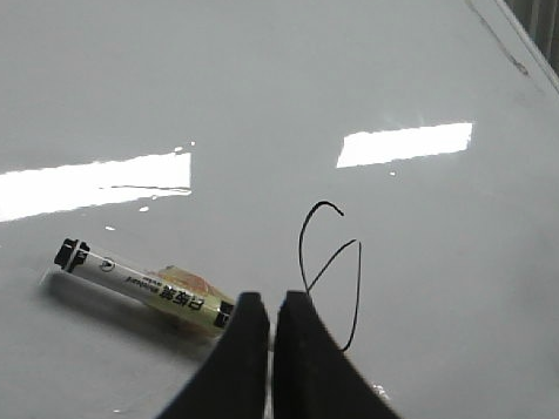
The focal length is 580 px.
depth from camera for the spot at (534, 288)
Approx. 46.6 centimeters.
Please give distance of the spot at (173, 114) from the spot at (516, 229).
Approx. 30.4 centimeters.
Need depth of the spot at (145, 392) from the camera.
Approx. 27.9 centimeters.
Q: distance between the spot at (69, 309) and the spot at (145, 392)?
Approx. 5.3 centimeters.
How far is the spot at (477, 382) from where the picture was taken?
Approx. 38.6 centimeters.
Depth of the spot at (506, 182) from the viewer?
Approx. 51.9 centimeters.
